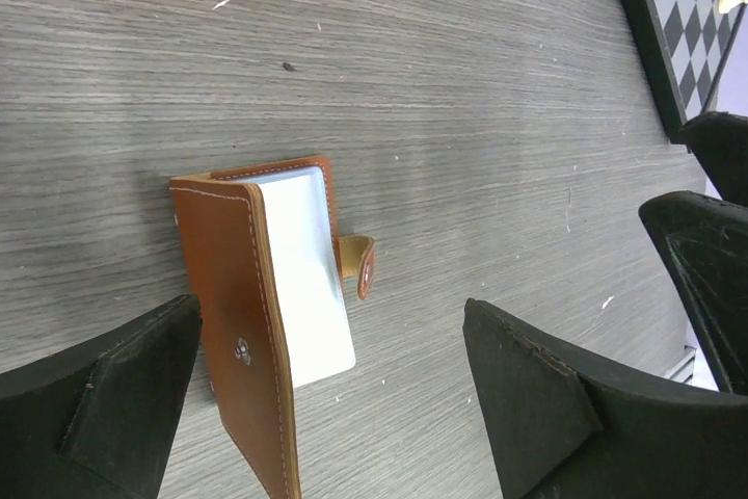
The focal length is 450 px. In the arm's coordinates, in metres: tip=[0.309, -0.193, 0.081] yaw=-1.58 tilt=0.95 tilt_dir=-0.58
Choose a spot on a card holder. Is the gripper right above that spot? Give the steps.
Card holder: at (269, 257)
Spot straight below the gripper: (240, 277)
Error right in the picture ≈ -0.027 m, after correcting for the viewing angle (in raw pixels, the point is right of the landing spot)
Error up in the picture ≈ 0.020 m
Picture right, in the arm's axes = (cos(yaw), sin(yaw)) = (cos(-1.58), sin(-1.58)) = (-0.009, -1.000)
Picture up, in the arm's axes = (-sin(yaw), cos(yaw)) = (1.000, -0.009)
Move = error right × picture right + error up × picture up = -0.027 × (-0.009, -1.000) + 0.020 × (1.000, -0.009) = (0.020, 0.027) m
Goal = tip + move = (0.309, -0.193) + (0.020, 0.027) = (0.329, -0.166) m
Distance to move = √(0.020² + 0.027²) = 0.034 m
Lined up (within 0.02 m)? 0.034 ≥ 0.02, so no
